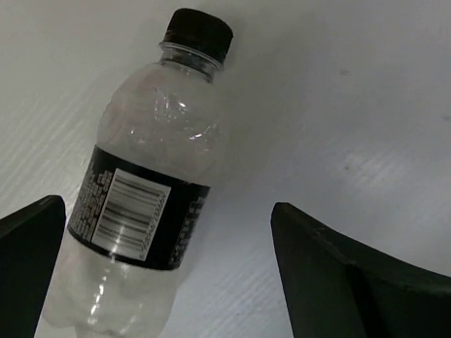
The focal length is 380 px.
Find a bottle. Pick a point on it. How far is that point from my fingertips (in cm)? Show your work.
Where the fingertips would meet: at (166, 208), depth ~ 14.9 cm
Bottle: at (158, 152), depth ~ 15.6 cm
Forward = object depth - fingertip depth = 15.6 - 14.9 = 0.7 cm
Right of the fingertips ~ -0.3 cm
Down from the fingertips ~ -2.2 cm
Straight-line distance = sqrt(forward**2 + right**2 + down**2) = sqrt(0.7**2 + (-0.3)**2 + (-2.2)**2) = 2.3 cm
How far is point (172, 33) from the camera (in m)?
0.168
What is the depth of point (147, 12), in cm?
20.1
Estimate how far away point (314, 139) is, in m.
0.208
